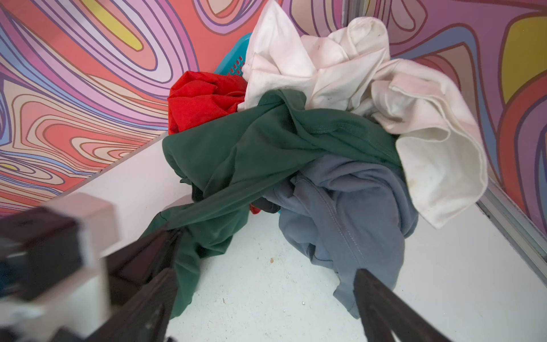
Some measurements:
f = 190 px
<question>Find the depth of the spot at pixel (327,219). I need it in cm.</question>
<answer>Its depth is about 21.0 cm.</answer>
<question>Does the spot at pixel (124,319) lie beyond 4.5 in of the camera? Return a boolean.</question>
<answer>false</answer>
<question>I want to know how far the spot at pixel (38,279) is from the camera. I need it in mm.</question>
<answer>Roughly 96 mm.</answer>
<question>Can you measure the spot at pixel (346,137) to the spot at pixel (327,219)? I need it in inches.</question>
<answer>Best guess: 3.3 in.</answer>
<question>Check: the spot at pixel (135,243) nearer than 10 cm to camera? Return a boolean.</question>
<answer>false</answer>
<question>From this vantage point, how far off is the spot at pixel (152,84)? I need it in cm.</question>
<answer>It's about 46.2 cm away.</answer>
